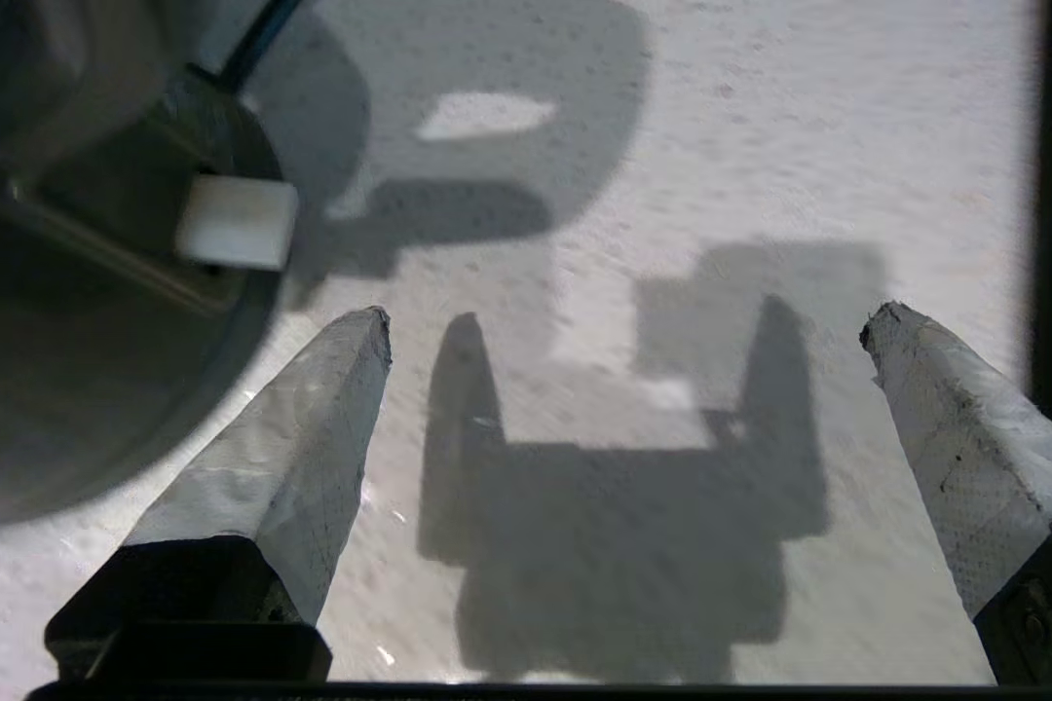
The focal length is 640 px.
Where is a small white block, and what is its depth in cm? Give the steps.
Position in the image: (238, 220)
Endpoints: (232, 266), (240, 178)
Size in the image = √((240 - 232)² + (266 - 178)²) = 88 px
True size ≈ 1.8 cm
Distance = focal length × true size / size in the image = 640 × 1.8 / 88 = 13.1 cm
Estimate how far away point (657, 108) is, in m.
0.20
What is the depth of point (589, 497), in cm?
16.8
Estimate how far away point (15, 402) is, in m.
0.12
